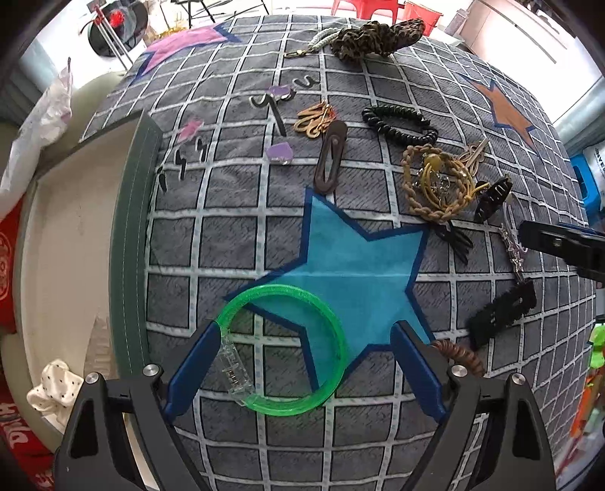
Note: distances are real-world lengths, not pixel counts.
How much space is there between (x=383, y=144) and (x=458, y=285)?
4.66 inches

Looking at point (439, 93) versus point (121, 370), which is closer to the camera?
point (121, 370)

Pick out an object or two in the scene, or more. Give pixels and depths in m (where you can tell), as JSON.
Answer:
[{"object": "green bangle", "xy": [333, 328]}, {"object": "brown scrunchie", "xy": [458, 351], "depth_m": 0.120}, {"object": "open beige box", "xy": [72, 241]}, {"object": "white dotted scrunchie", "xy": [52, 385]}, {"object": "blue star", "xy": [359, 264], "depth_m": 0.140}, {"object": "brown clip", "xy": [331, 159], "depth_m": 0.152}]

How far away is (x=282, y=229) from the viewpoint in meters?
0.143

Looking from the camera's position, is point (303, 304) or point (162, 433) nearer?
point (162, 433)

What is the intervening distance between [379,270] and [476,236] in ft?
0.294

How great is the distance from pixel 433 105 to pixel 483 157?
7.0 cm

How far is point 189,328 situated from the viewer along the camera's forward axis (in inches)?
5.17

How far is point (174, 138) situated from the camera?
15.7cm

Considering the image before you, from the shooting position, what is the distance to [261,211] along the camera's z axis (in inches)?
5.72

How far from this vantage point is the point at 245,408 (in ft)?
0.403

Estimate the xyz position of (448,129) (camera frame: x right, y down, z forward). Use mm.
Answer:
(133, -120, 162)

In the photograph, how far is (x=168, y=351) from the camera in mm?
128

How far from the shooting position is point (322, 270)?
0.139m

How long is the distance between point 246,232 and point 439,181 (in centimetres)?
14.5

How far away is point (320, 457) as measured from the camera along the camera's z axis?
116mm

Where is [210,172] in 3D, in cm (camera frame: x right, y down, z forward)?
(-6.9, -6.2, 15.1)

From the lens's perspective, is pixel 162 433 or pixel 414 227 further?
pixel 414 227
